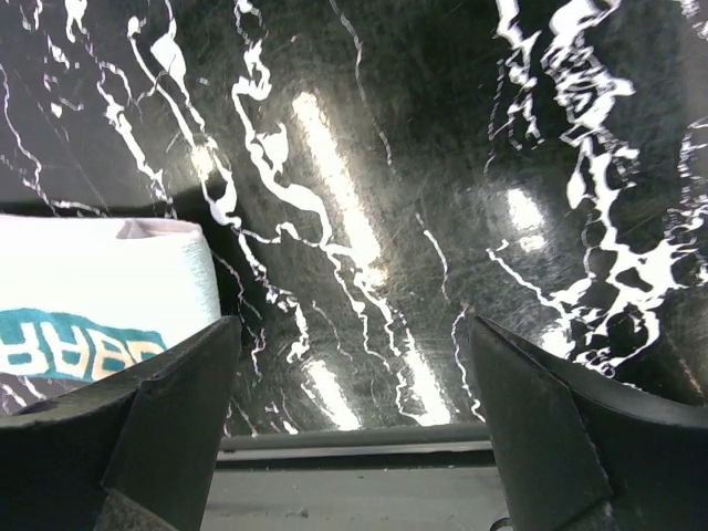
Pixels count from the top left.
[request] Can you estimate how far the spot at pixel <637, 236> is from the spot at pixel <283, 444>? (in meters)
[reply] 0.282 m
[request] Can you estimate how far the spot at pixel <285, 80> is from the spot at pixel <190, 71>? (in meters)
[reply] 0.047 m
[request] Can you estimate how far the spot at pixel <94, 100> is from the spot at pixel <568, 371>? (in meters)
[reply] 0.246 m
